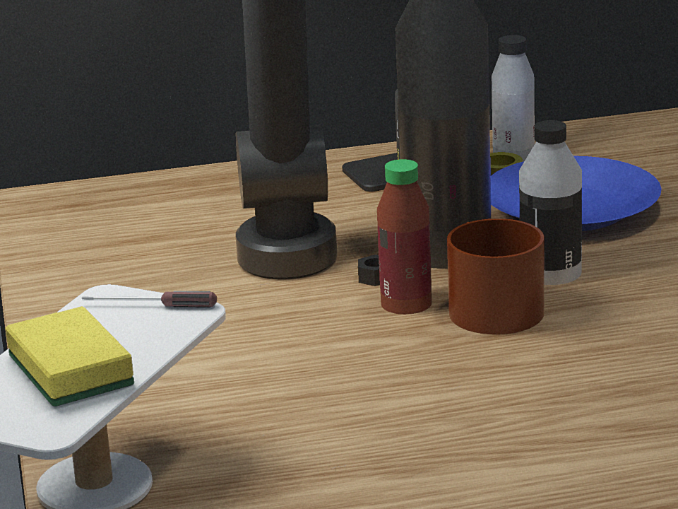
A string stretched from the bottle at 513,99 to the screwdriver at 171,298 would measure 0.66 meters.
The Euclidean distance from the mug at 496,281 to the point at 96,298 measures 0.37 meters.
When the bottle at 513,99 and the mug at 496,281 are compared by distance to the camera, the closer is the mug.
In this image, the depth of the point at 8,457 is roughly 3.23 meters.
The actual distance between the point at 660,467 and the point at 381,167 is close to 0.68 meters.
